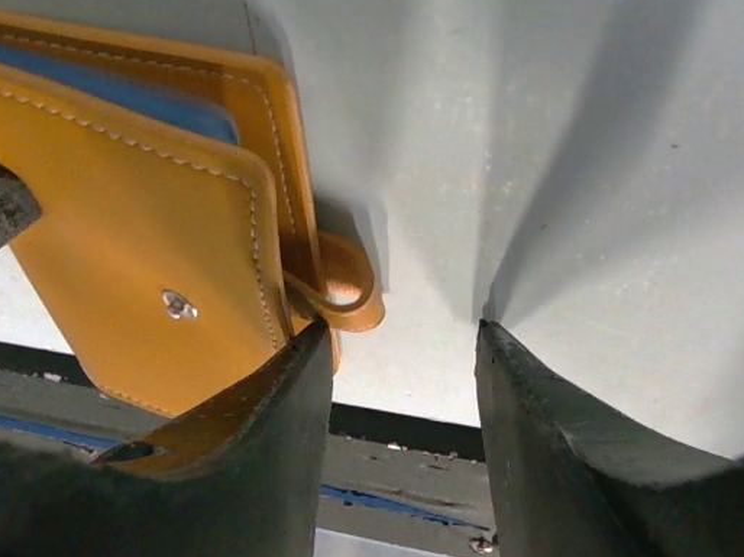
As the wrist camera sees it, which direction, left or right, takes the gripper away from contact with the tiny metal snap seen at 180,308?
=> Right
If a printed copy of the photo were rotated by 180 degrees twice, where would the wallet seen at 184,266 be, left or right?
=> Left
Which side of the tiny metal snap seen at 180,308 do I put my fingers on to slide it closer to the gripper, left or right, in the camera view?
=> Left
